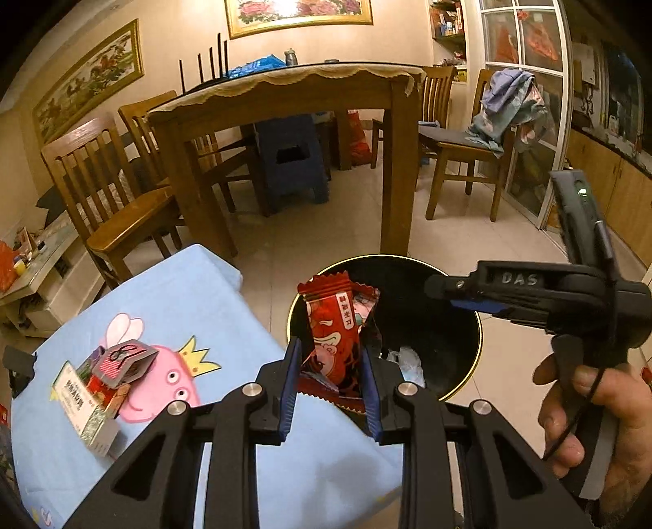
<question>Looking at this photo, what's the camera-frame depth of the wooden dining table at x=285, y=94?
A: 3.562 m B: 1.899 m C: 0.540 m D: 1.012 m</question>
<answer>C</answer>
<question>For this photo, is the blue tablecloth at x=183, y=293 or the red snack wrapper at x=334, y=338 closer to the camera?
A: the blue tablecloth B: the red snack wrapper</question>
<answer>B</answer>
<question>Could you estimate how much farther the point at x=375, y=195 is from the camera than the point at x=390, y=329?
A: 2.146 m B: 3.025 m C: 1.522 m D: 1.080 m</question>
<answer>D</answer>
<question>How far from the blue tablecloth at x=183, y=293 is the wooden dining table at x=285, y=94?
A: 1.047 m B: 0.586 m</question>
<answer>B</answer>
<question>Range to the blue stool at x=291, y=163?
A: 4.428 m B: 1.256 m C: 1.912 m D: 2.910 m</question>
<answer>B</answer>
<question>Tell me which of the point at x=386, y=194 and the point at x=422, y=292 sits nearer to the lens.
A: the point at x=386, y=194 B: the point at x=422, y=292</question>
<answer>B</answer>
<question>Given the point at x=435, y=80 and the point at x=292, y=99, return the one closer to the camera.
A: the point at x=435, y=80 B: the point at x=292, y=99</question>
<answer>B</answer>
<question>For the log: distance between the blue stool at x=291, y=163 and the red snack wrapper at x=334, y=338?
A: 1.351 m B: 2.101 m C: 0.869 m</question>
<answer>A</answer>
